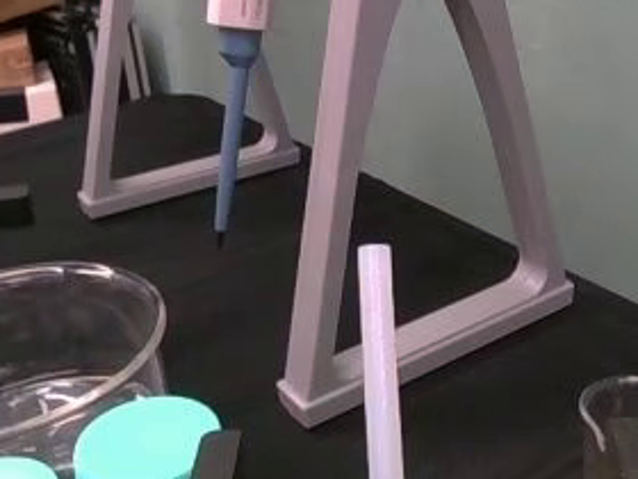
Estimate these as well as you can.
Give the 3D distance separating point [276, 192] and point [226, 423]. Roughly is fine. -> Just about 25 cm.
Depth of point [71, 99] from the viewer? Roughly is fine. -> I'd say 181 cm.
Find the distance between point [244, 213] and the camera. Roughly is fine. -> Estimated at 61 cm.
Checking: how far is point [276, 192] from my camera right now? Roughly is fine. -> About 63 cm.
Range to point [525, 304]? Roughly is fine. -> I'd estimate 45 cm.
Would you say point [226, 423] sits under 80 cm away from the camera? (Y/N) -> Y.
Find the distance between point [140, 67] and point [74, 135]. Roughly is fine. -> Just about 98 cm.
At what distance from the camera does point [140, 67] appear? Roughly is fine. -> 172 cm from the camera.
